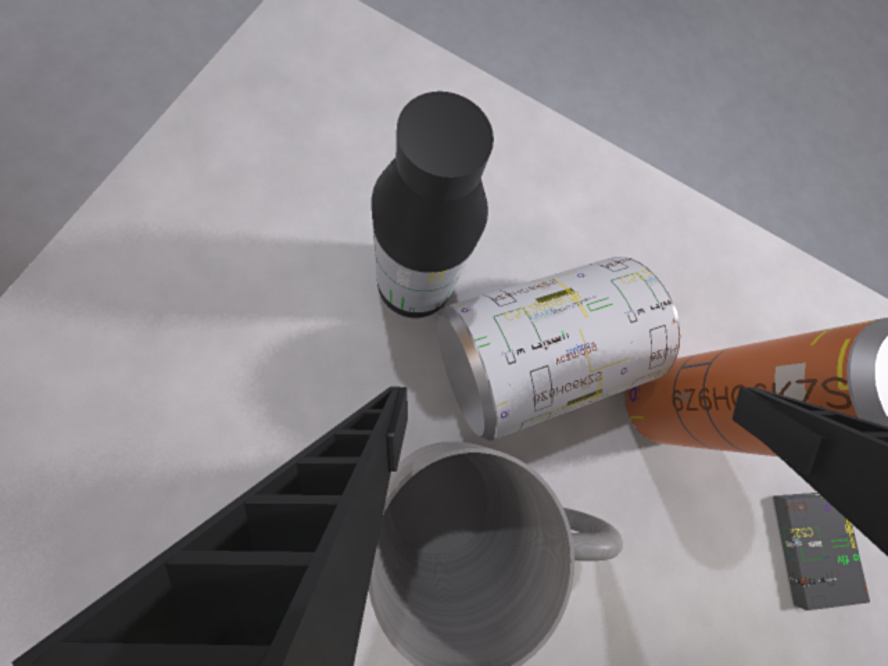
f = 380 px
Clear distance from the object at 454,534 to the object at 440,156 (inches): 2.9
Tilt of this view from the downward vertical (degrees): 14
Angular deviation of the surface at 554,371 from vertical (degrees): 69
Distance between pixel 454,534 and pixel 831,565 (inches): 9.5
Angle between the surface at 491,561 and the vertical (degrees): 6
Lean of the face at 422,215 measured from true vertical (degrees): 22
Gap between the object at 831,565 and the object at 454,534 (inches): 6.0
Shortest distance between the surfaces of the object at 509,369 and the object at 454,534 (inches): 0.2
